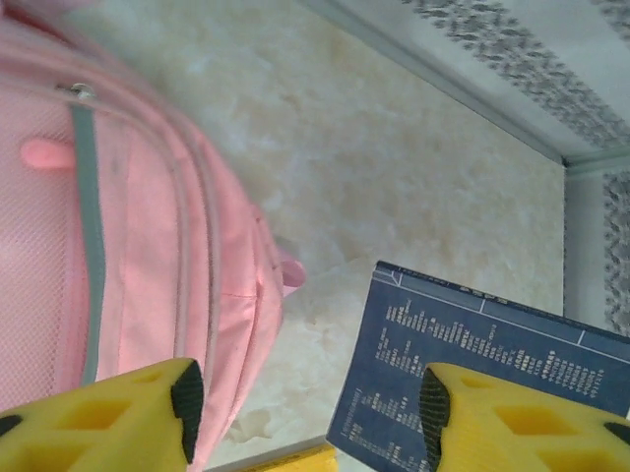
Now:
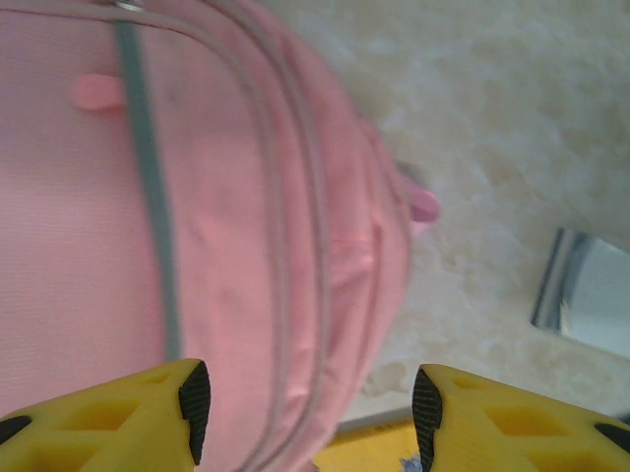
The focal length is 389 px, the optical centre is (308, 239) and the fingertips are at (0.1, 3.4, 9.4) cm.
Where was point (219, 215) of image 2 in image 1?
[138, 265]
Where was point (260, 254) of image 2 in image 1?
[166, 300]
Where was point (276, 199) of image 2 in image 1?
[183, 256]
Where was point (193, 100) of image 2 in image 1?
[129, 173]
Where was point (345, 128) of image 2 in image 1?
[240, 207]
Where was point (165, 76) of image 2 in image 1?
[109, 151]
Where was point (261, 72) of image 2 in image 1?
[182, 159]
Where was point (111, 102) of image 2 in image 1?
[62, 165]
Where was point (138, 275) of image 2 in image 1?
[61, 311]
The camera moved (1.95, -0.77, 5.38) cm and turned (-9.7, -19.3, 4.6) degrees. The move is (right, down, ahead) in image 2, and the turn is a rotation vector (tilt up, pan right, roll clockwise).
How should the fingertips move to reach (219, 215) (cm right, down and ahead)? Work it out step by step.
Match in image 1: (138, 265)
Lens distortion: small
With the camera's turn undone = (138, 265) rotated by (9.7, 19.3, -4.6) degrees = (279, 206)
Parallax in x = 279 - 219 = 60 px
Pixels from centre = 279 - 308 = -29 px
Depth = (focal length · move right - pixels from centre · move ahead) / parallax = (389 · 1.95 - (-29) · 5.38) / 60 = (758.55 - (-156.02)) / 60 = 914.57 / 60 = 15.2 cm
Right of the camera = (x - centre x) · depth / focal length = (219 - 308) · 15.2 / 389 = -3.5 cm
Down from the camera = (y - centre y) · depth / focal length = (215 - 239) · 15.2 / 389 = -0.9 cm
Offset = (right, down, depth) - fingertips = (-3.5, -0.9, 15.2) - (0.1, 3.4, 9.4) = (-3.6, -4.3, 5.8) cm
Would closing now pinch that exact spot? no
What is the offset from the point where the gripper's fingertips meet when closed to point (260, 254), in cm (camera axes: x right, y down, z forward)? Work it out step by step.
Match in image 1: (166, 300)
Lens distortion: small
With the camera's turn undone = (166, 300) rotated by (9.7, 19.3, -4.6) degrees = (306, 237)
Parallax in x = 306 - 260 = 46 px
Pixels from centre = 306 - 308 = -2 px
Depth = (focal length · move right - pixels from centre · move ahead) / parallax = (389 · 1.95 - (-2) · 5.38) / 46 = (758.55 - (-10.76)) / 46 = 769.31 / 46 = 16.7 cm
Right of the camera = (x - centre x) · depth / focal length = (260 - 308) · 16.7 / 389 = -2.1 cm
Down from the camera = (y - centre y) · depth / focal length = (254 - 239) · 16.7 / 389 = 0.6 cm
Offset = (right, down, depth) - fingertips = (-2.1, 0.6, 16.7) - (0.1, 3.4, 9.4) = (-2.2, -2.8, 7.3) cm
Would closing now pinch that exact spot? no
